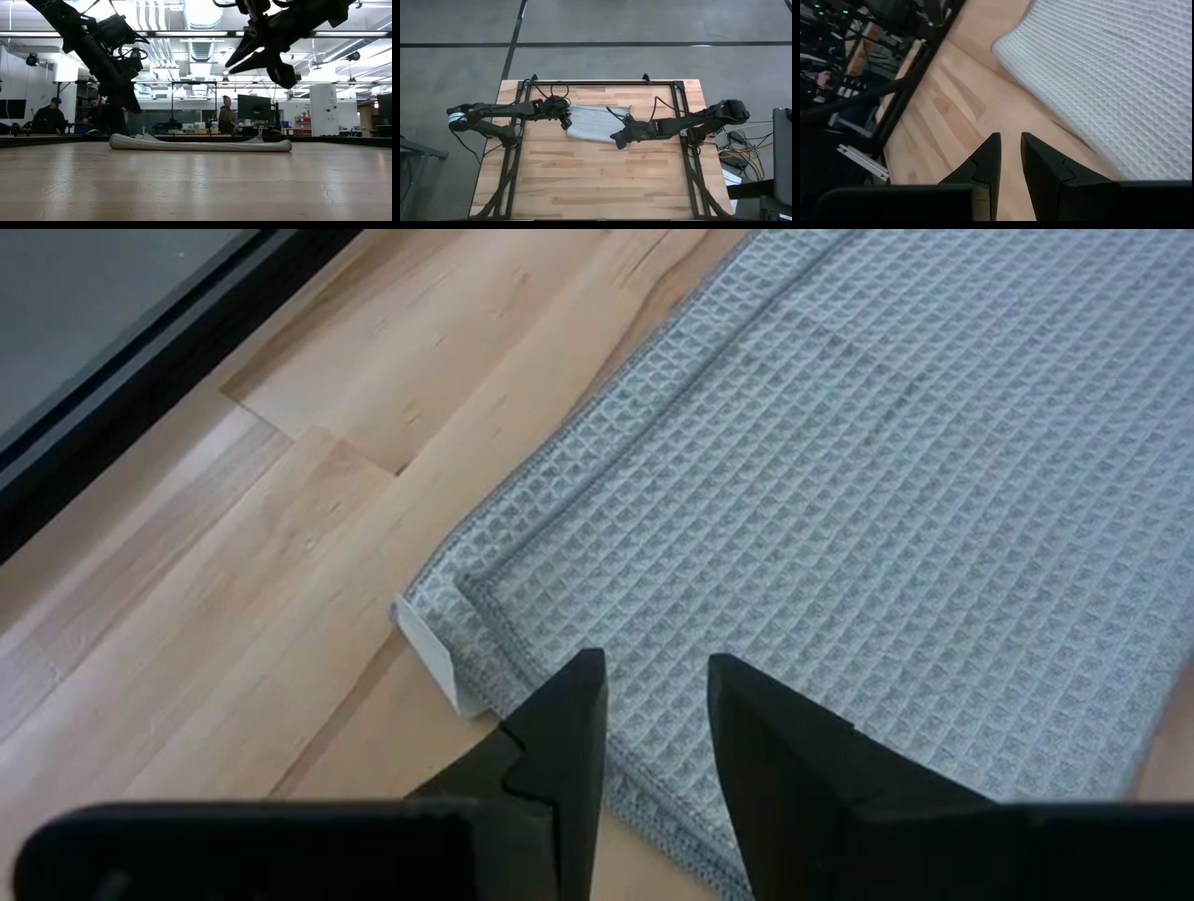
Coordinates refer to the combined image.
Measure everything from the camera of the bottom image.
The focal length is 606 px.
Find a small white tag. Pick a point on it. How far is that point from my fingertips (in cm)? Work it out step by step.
Where the fingertips would meet: pixel (658, 676), depth ≈ 11.0 cm
Small white tag: pixel (427, 644), depth ≈ 19.4 cm
Ahead = object depth - fingertip depth = 19.4 - 11.0 = 8.4 cm
Right of the fingertips ≈ -6.6 cm
Down from the fingertips ≈ 0.5 cm
Straight-line distance = sqrt(ahead^2 + right^2 + down^2) = sqrt(8.4^2 + (-6.6)^2 + 0.5^2) = 10.7 cm
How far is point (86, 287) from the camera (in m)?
0.253
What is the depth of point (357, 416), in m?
0.230
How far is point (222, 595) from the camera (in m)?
0.205
